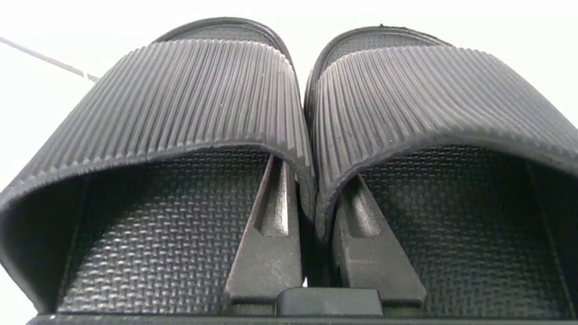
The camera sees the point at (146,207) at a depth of 13.0 cm.
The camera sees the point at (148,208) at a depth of 13.0 cm.
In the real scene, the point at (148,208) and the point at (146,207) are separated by 0.1 cm, point to point.
